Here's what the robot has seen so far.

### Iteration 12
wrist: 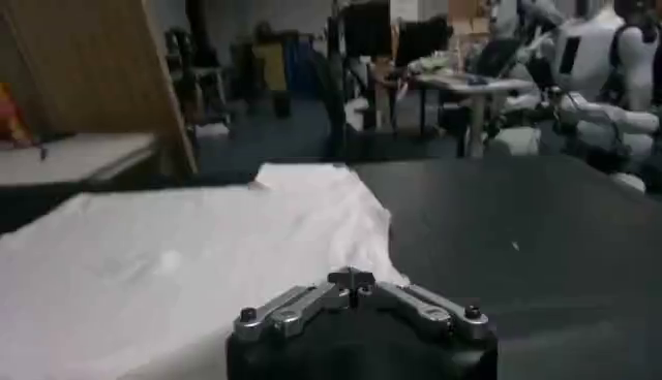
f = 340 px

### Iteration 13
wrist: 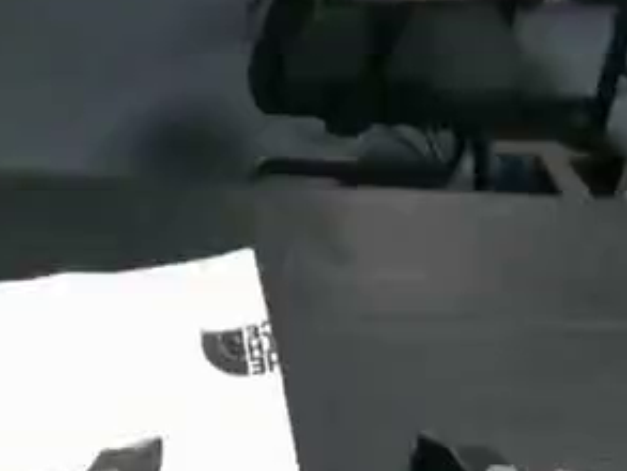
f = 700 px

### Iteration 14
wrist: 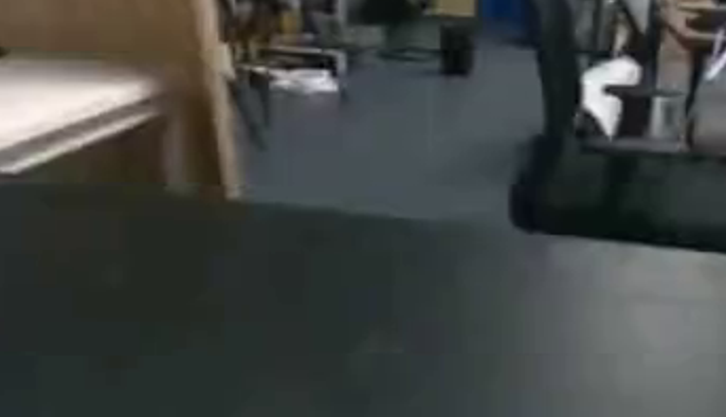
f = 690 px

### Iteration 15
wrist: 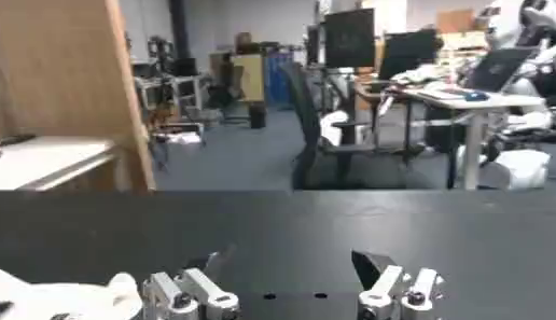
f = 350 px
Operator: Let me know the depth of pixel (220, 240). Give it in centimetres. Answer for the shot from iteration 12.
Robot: 48.8 cm
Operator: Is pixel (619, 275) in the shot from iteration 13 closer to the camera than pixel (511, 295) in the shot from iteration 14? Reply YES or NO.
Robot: YES
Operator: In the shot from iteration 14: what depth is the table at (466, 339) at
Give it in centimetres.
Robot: 44.9 cm
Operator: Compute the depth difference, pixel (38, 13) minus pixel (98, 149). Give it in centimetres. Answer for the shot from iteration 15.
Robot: 23.5 cm
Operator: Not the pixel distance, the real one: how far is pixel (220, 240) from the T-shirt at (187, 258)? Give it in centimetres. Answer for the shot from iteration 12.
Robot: 5.5 cm
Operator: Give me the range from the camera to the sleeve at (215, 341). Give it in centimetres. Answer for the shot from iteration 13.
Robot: 25.9 cm
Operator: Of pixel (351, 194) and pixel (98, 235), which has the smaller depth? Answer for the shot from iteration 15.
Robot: pixel (98, 235)
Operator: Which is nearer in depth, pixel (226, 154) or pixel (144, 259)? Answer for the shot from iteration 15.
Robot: pixel (144, 259)
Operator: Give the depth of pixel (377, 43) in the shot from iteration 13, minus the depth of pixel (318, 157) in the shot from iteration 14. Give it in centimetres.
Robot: -240.4 cm
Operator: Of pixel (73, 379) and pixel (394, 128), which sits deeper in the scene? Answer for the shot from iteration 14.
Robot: pixel (394, 128)
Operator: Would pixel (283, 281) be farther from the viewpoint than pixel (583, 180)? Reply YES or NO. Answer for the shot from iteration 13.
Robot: NO
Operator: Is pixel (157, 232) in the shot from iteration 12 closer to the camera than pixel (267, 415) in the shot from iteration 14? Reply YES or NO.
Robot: NO
